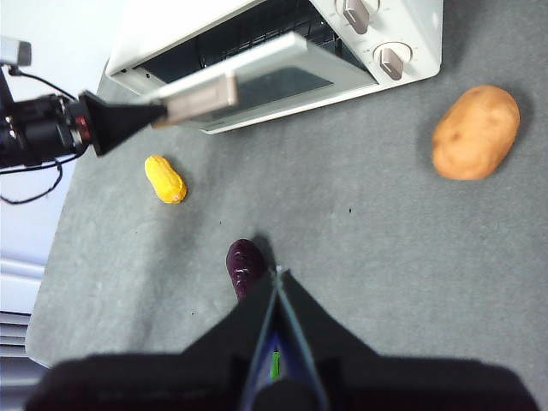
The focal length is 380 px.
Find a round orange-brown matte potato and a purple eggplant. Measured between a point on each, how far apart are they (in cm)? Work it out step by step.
Round orange-brown matte potato: pixel (475, 131), depth ~ 33.6 cm
Purple eggplant: pixel (245, 266), depth ~ 47.2 cm
Difference across the image ~ 25.4 cm
Depth difference = 47.2 - 33.6 = 13.6 cm
Straight-line distance = sqrt(difference across the image**2 + depth difference**2) = sqrt(25.4**2 + 13.6**2) = 28.8 cm
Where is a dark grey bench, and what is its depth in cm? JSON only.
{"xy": [369, 240], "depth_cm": 42.4}
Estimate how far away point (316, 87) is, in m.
0.449
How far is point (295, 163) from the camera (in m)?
0.522
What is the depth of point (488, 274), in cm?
34.6
